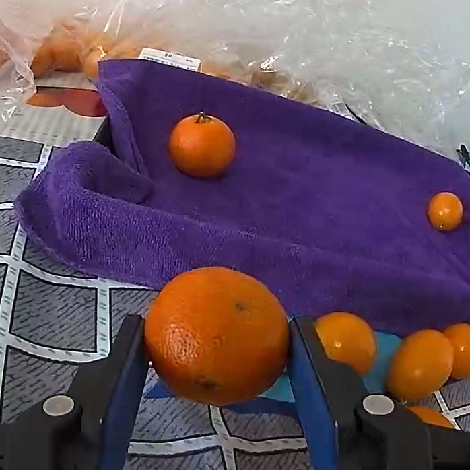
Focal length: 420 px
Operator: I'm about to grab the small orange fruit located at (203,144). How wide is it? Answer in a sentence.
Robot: The breadth of the small orange fruit located at (203,144) is about 4.1 cm.
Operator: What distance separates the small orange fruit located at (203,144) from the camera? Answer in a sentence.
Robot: The scene depth at the small orange fruit located at (203,144) is 24.9 cm.
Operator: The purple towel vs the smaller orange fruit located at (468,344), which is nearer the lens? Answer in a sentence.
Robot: Between the purple towel and the smaller orange fruit located at (468,344), the one closer to the camera is the smaller orange fruit.
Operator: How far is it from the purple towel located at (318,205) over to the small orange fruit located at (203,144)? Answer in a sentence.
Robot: distance from the purple towel located at (318,205) to the small orange fruit located at (203,144) is roughly 9.3 cm
